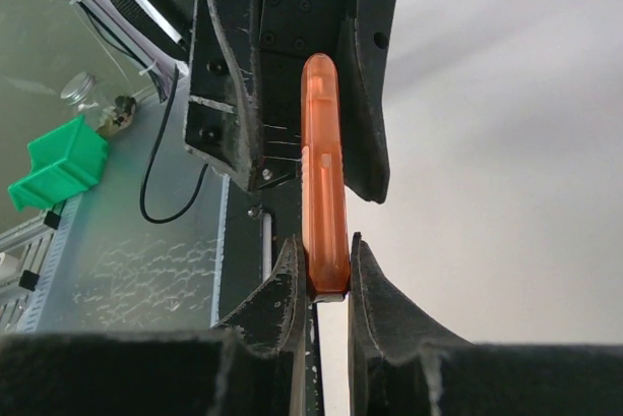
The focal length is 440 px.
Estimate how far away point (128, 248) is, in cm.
64.5
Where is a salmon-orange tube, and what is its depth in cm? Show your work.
Location: (324, 218)
Opposite edges: (302, 179), (342, 176)
Span in pixels = √((342 − 302)² + (179 − 176)²) = 40 px
True span ≈ 1.2 cm
Depth = focal length × true span / span in pixels = 440 × 1.2 / 40 = 13.2 cm
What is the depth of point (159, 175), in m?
0.72
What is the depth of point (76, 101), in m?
0.81
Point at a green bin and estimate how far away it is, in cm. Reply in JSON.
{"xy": [70, 152], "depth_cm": 75.2}
